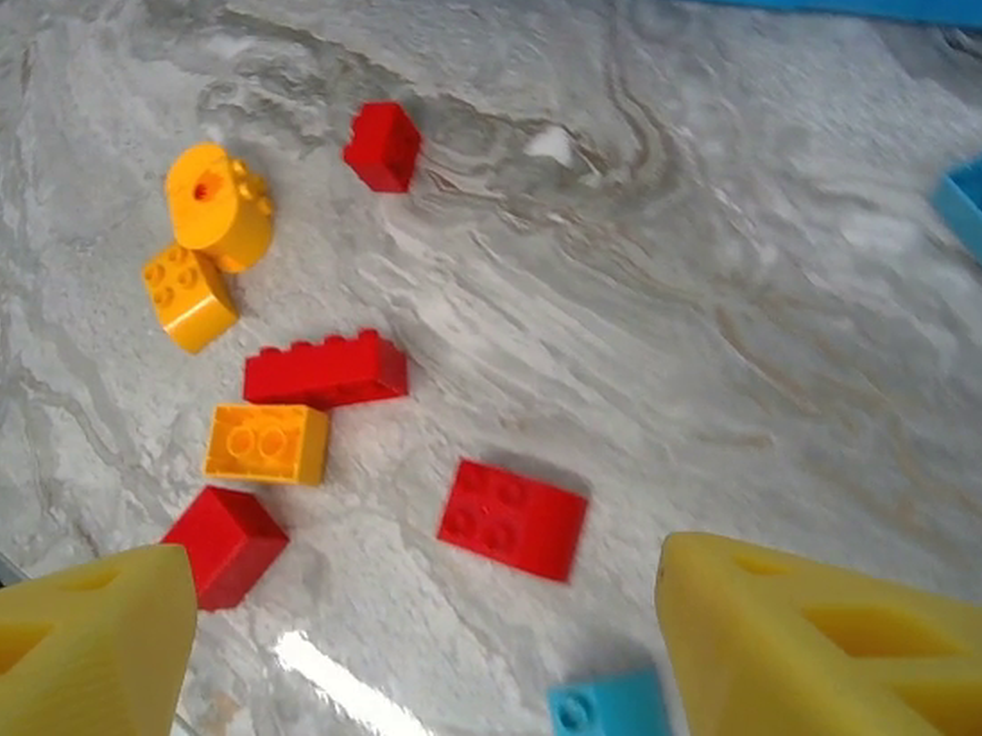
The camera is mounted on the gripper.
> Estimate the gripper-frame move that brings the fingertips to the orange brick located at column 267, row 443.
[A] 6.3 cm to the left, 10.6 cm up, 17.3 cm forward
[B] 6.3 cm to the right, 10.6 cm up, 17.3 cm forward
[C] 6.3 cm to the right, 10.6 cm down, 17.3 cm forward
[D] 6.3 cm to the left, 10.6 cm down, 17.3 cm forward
D
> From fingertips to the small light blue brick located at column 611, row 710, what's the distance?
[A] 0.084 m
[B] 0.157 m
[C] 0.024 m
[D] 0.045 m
B
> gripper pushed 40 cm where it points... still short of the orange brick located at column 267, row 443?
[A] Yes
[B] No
B
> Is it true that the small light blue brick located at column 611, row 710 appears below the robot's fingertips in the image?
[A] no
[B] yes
B
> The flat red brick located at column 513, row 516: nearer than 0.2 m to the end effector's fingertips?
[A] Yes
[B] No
A
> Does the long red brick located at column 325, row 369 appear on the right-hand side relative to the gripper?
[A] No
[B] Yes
A
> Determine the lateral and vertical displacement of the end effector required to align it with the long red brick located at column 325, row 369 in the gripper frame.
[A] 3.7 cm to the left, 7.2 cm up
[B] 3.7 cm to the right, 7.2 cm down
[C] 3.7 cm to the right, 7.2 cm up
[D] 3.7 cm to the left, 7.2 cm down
D
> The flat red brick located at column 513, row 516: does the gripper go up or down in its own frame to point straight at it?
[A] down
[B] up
A
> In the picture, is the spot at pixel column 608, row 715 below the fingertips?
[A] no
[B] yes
B
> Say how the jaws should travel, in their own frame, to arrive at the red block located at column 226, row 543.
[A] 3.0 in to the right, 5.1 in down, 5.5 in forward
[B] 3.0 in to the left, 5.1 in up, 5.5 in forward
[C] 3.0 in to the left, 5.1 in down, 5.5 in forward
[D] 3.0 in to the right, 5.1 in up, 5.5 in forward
C
